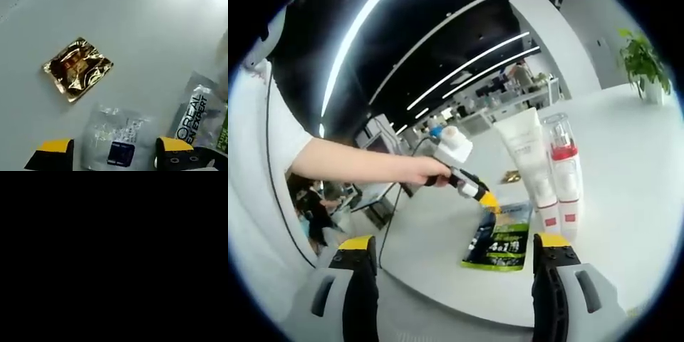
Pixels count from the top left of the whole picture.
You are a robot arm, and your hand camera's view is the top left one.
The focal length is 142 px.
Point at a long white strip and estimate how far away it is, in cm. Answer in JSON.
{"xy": [15, 6], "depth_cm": 23.5}
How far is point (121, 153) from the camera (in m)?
0.12
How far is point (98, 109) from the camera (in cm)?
13.8
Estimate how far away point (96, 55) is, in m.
0.17
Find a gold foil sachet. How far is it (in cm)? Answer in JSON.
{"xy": [76, 67], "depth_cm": 15.8}
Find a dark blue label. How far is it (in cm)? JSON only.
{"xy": [121, 155], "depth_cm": 11.6}
